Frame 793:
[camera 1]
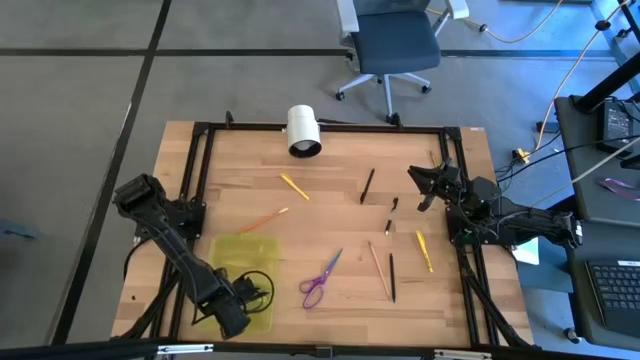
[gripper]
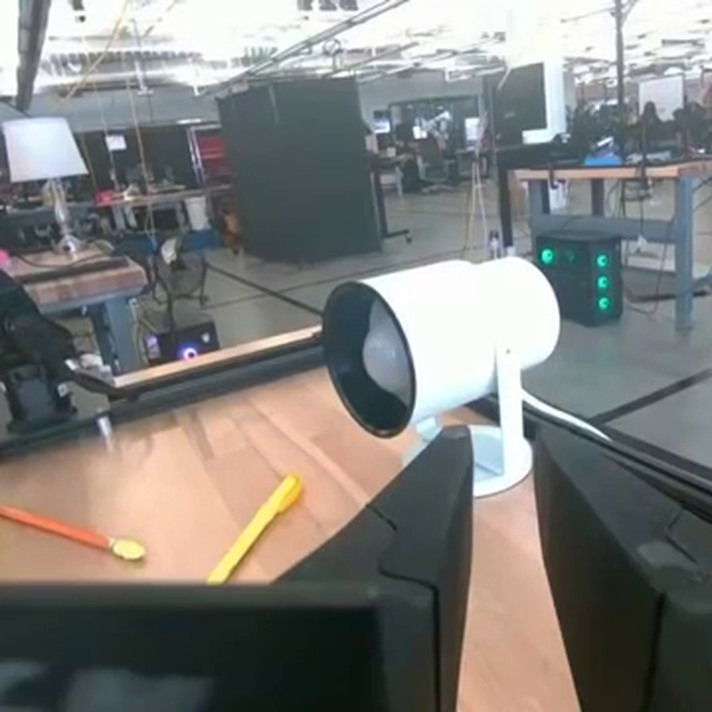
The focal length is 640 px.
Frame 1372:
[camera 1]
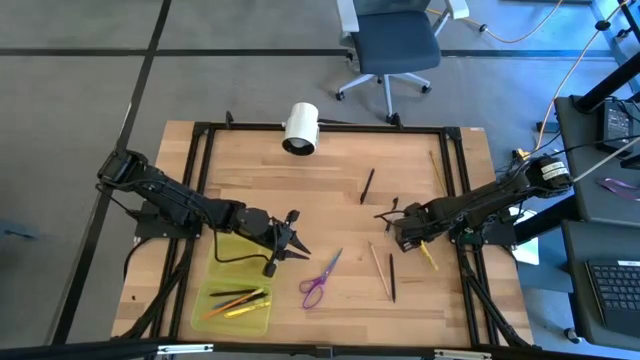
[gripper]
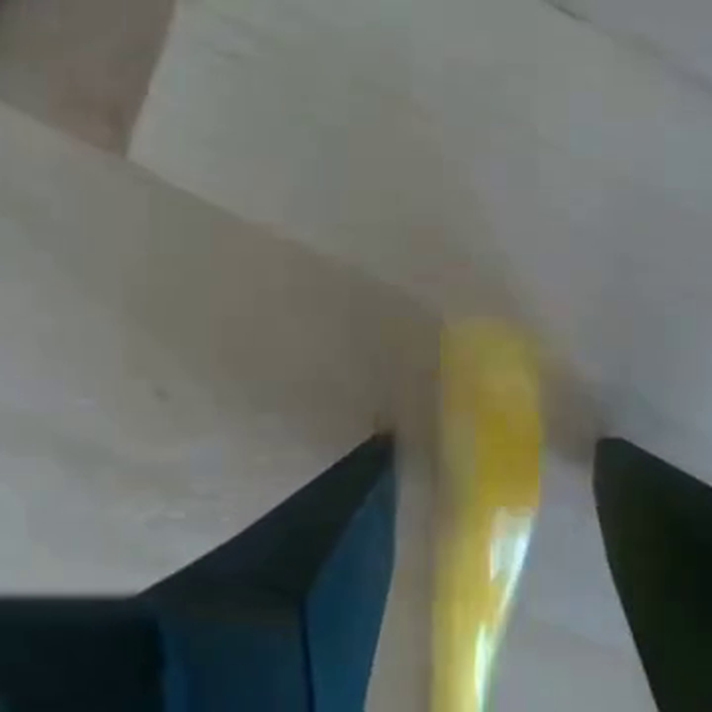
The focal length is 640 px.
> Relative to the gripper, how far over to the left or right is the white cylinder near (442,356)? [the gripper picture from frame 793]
Left: 0.5 inches
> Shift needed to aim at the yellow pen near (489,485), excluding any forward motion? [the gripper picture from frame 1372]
Left: 0.1 inches, down: 0.0 inches
